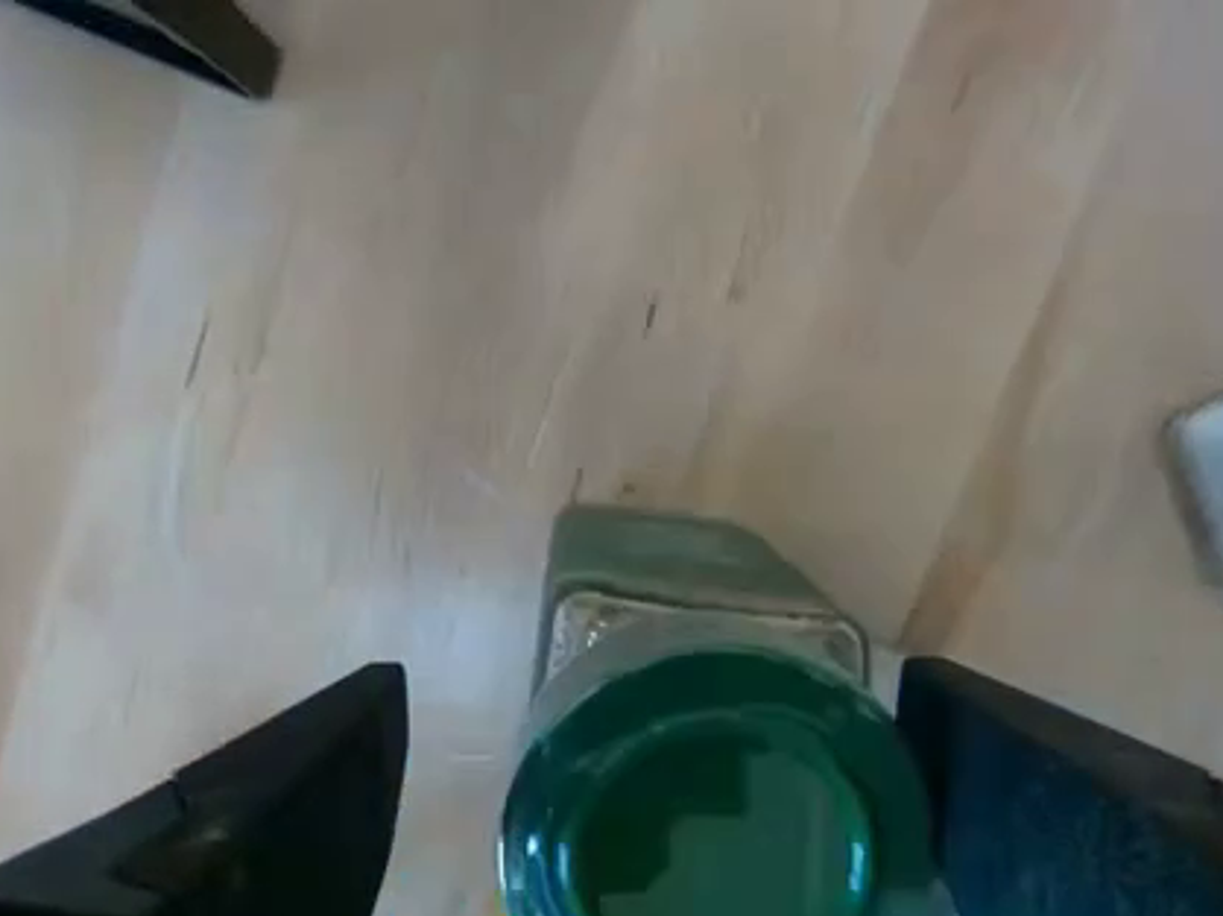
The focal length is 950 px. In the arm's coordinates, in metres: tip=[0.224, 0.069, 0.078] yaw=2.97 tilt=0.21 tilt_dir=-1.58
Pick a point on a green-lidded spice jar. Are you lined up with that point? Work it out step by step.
Green-lidded spice jar: pixel (712, 820)
Spot straight below the gripper: (647, 702)
Offset right in the image ≈ 0.006 m
Offset up in the image ≈ -0.007 m
Image right, in the arm's axes = (cos(yaw), sin(yaw)) = (cos(2.97), sin(2.97)) = (-0.985, 0.171)
Image up, in the arm's axes = (-sin(yaw), cos(yaw)) = (-0.171, -0.985)
Move = offset right × image right + offset up × image up = 0.006 × (-0.985, 0.171) + (-0.007) × (-0.171, -0.985) = (-0.005, 0.008) m
New position = tip + move = (0.224, 0.069) + (-0.005, 0.008) = (0.219, 0.077) m
Length of the move = √((-0.005)² + 0.008²) = 0.009 m
Lined up (within 0.02 m)? 0.009 < 0.02, so yes
